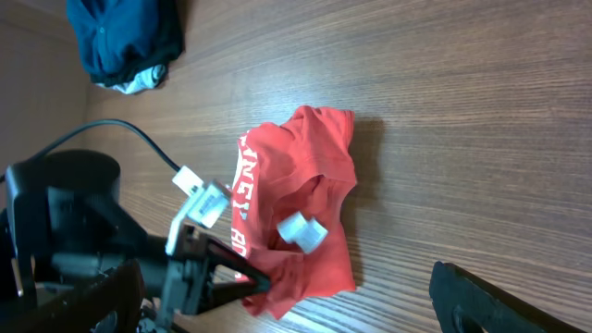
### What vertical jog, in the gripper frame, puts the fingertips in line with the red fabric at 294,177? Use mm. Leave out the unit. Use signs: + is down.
78

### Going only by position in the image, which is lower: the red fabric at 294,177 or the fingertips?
the fingertips

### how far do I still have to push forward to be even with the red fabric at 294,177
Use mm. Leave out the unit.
226

